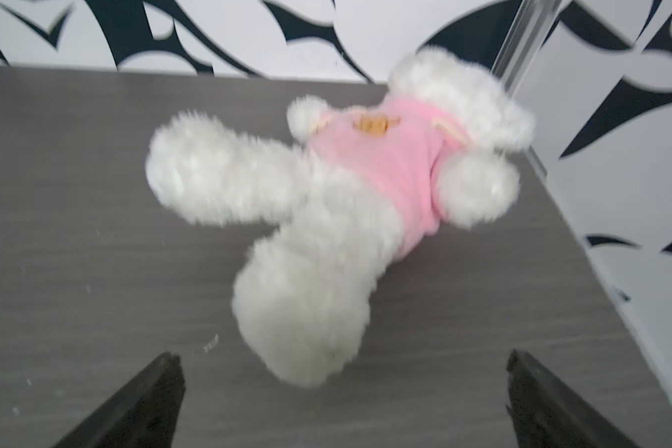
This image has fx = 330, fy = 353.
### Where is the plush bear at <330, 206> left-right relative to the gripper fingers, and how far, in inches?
0.6 to the left

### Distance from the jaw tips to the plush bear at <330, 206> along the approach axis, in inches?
4.3

